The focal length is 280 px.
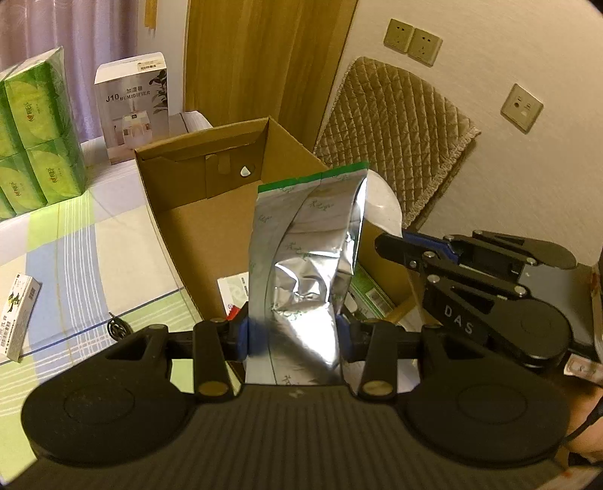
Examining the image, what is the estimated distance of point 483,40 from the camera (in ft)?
1.368

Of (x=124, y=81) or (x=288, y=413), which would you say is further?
(x=124, y=81)

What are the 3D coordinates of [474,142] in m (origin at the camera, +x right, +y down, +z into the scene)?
(0.438, -0.243, 0.563)

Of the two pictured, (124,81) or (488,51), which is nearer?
(124,81)

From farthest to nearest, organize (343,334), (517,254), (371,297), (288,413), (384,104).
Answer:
(384,104), (371,297), (517,254), (343,334), (288,413)

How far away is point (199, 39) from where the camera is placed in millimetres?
487

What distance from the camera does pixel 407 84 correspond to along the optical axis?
0.597 metres

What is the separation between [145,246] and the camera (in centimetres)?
37.0

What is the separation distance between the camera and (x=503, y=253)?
145 mm

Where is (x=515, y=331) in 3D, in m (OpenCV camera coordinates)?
(0.095, 0.039, 0.090)

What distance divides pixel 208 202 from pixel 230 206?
3.8 centimetres

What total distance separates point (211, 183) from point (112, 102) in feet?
0.795

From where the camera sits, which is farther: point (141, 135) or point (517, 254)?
point (141, 135)

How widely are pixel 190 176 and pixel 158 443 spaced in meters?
0.399

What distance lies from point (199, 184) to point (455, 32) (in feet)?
2.235

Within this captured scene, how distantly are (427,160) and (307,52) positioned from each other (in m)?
0.457

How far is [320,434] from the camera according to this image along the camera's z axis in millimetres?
46

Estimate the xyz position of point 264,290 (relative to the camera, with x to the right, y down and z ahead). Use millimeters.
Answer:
(-14, 22, 122)

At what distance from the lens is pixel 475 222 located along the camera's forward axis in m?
0.644

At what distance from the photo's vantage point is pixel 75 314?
0.279 m

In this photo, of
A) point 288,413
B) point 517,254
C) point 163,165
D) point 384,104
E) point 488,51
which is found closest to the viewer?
point 288,413

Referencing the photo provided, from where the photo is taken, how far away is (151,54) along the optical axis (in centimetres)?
40.1

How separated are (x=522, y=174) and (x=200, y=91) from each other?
0.803 meters
